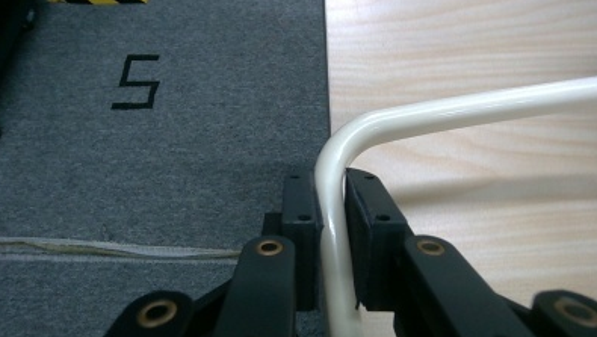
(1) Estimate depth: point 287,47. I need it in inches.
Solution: 40.2in
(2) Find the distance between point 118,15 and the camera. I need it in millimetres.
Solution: 1077mm
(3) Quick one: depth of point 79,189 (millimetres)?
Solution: 832mm
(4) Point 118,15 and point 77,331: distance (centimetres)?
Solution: 93.9cm
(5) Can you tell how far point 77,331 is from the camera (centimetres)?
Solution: 69.8cm
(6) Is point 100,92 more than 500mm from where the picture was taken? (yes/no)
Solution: yes
